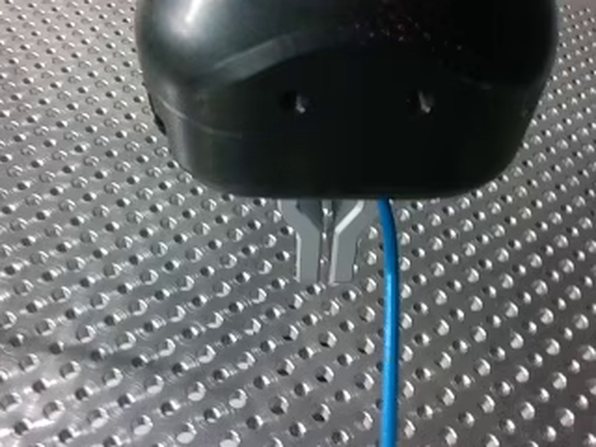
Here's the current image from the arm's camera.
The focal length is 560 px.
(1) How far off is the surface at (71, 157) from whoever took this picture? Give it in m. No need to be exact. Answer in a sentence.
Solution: The camera sees the surface at (71, 157) at a depth of 0.36 m.
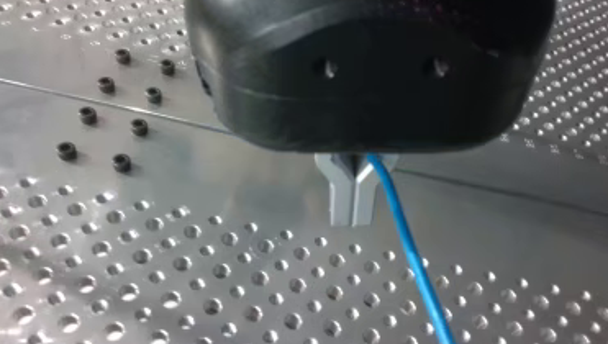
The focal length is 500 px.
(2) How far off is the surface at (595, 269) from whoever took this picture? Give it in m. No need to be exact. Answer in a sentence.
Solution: The camera sees the surface at (595, 269) at a depth of 0.30 m.
